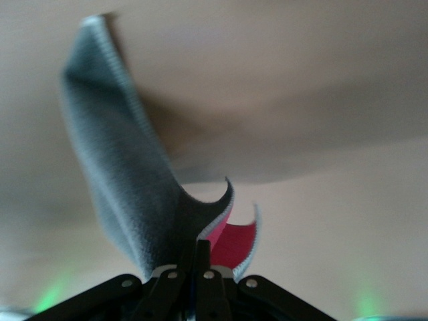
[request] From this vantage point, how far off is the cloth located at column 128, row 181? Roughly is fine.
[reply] Roughly 17 centimetres.
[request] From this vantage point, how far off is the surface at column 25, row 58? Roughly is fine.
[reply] Roughly 22 centimetres.
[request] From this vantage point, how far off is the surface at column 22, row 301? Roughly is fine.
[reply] Roughly 65 centimetres.
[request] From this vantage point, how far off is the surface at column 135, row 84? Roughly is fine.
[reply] Roughly 22 centimetres.
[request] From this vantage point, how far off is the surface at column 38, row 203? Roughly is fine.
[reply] Roughly 35 centimetres.
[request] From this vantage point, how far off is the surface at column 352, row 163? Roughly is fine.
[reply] Roughly 24 centimetres.
